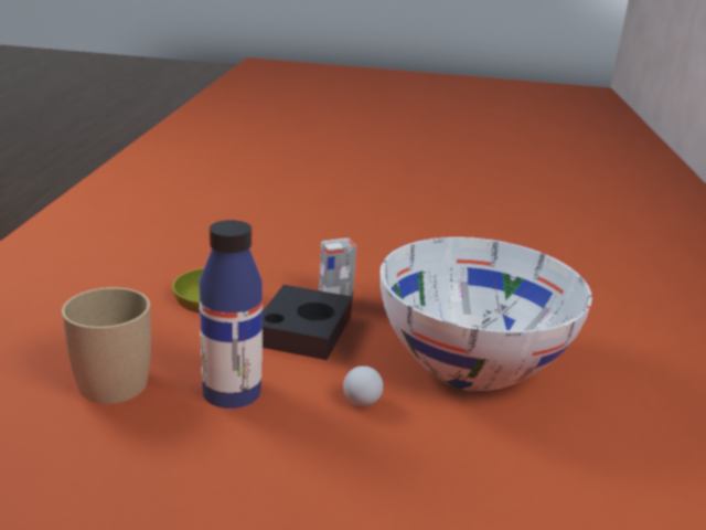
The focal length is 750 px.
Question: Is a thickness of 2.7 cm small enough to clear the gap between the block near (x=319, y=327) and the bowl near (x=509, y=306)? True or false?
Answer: True

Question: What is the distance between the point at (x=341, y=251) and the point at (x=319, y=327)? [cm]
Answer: 9.0

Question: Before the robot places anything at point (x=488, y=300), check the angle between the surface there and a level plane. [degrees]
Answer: 55

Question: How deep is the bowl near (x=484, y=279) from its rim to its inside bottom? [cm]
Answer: 8.2

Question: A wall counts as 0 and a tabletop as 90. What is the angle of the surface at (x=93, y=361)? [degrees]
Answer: 3

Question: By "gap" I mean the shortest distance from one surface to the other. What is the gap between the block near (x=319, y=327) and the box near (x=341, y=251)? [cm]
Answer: 0.8

